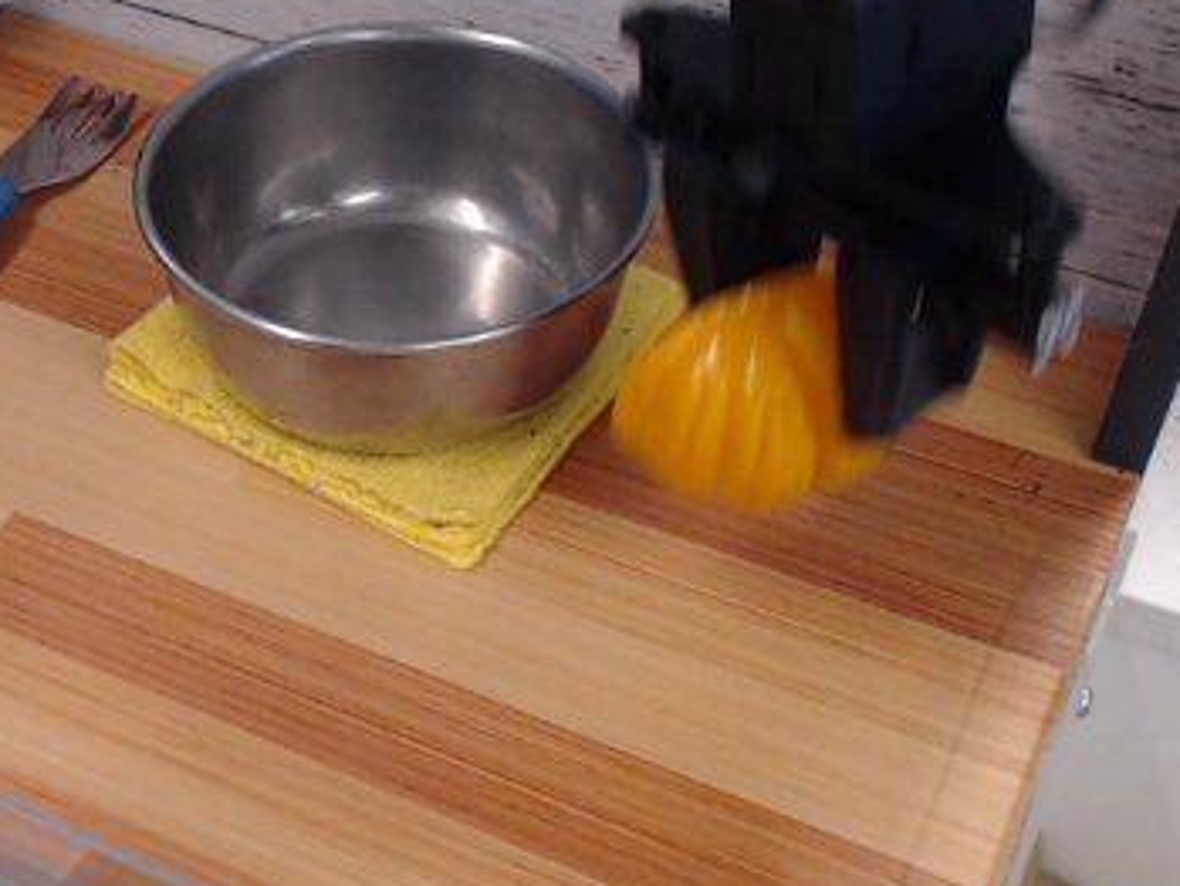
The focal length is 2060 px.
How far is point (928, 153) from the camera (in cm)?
35.3
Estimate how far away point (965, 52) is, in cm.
35.6
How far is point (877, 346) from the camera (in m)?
0.37
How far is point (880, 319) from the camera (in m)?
0.36
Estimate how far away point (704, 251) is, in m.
0.40
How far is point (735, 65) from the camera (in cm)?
36.4
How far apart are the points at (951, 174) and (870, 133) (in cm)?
1.5
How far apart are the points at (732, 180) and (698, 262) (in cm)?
2.1
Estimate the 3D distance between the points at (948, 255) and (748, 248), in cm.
5.4
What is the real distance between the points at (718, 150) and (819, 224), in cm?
2.4
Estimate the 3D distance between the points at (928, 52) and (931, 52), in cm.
0.1
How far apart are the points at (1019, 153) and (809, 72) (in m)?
0.04
